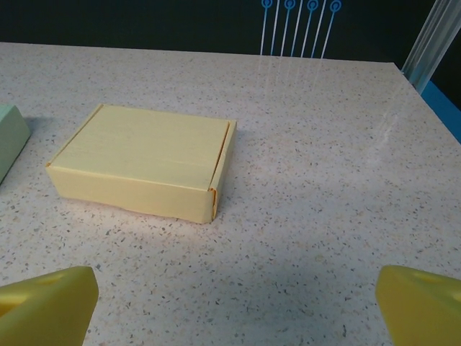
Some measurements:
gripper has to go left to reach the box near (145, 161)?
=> yes
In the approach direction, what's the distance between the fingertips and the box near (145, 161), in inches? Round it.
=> 6 inches in the pointing direction.
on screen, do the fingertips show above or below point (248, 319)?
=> The fingertips appear above point (248, 319) in the picture.
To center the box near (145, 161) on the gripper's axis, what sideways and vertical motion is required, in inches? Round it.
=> You'd move 3 inches to the left and 1 inch down.
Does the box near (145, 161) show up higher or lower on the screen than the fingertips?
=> In the photo, the box near (145, 161) appears higher than the fingertips.
